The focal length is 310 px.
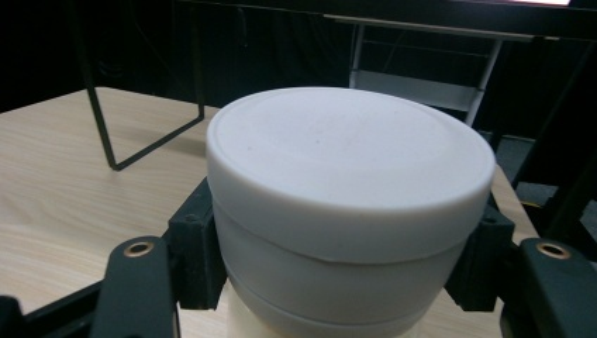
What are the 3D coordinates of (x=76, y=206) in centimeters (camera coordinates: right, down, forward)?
(-23.5, 4.0, 32.3)

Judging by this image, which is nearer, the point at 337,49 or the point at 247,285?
the point at 247,285

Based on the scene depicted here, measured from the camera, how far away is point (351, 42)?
183.6cm

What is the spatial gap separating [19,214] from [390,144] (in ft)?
1.292

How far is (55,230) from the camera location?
29.5 cm

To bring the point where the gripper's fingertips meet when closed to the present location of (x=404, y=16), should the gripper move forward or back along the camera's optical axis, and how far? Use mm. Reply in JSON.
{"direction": "forward", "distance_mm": 92}

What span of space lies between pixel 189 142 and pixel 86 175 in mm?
140

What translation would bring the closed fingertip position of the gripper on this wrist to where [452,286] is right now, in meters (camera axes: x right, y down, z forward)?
(0.032, 0.024, -0.033)

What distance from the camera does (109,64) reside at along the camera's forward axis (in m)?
1.172

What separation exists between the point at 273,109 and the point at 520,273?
66 mm

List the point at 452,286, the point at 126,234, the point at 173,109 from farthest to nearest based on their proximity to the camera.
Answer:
1. the point at 173,109
2. the point at 126,234
3. the point at 452,286

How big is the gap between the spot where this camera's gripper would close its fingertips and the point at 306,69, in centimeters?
198.2

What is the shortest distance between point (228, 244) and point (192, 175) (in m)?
0.341

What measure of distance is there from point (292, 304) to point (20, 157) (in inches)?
19.34

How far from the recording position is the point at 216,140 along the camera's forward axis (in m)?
0.063

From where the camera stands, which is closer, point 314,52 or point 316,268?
point 316,268

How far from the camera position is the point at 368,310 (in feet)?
0.199

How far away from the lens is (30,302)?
23.1 cm

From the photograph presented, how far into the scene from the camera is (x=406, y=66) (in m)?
1.677

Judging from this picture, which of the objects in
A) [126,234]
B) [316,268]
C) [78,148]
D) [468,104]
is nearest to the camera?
[316,268]

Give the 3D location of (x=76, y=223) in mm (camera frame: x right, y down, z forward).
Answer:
(-220, 54, 302)

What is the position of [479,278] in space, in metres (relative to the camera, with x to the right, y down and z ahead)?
(0.044, 0.026, 0.073)

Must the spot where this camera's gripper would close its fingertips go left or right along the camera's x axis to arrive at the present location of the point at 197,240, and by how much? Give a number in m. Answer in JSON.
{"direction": "left", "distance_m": 0.032}

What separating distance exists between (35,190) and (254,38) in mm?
1662

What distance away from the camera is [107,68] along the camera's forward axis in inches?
45.79

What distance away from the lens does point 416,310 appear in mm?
67
